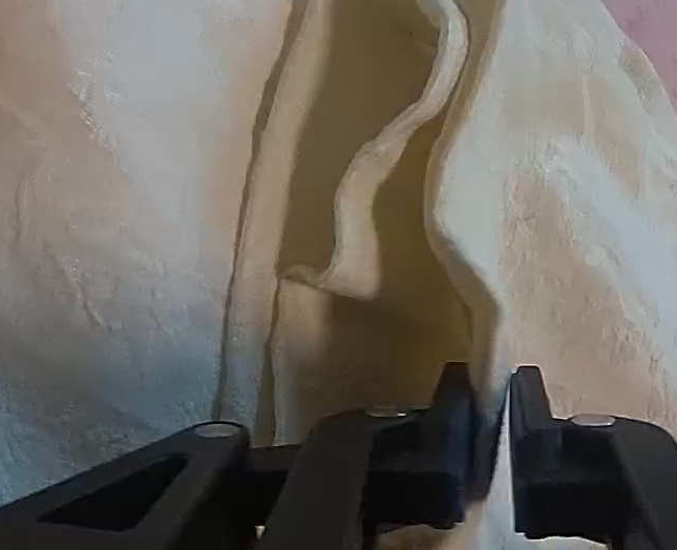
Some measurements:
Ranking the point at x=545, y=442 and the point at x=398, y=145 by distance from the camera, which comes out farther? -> the point at x=398, y=145
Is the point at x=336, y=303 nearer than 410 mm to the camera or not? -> yep
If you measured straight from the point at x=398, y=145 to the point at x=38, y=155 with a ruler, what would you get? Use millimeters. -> approximately 73 mm
